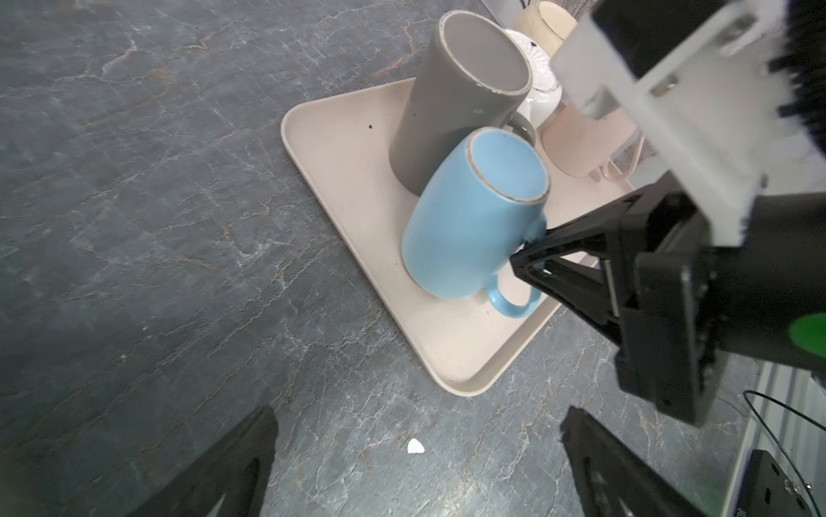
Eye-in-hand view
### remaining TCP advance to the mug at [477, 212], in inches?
4.0 in.

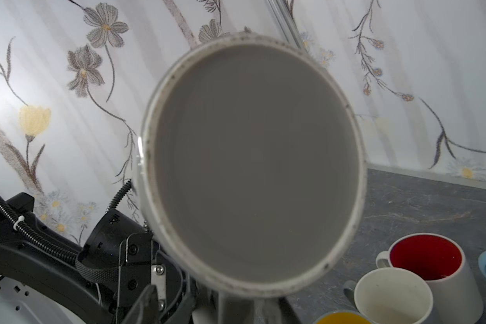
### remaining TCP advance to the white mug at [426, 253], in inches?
8.3 in.

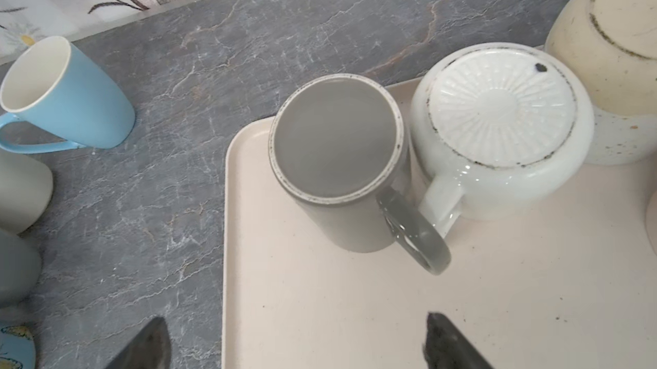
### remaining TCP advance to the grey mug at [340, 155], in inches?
4.0 in.

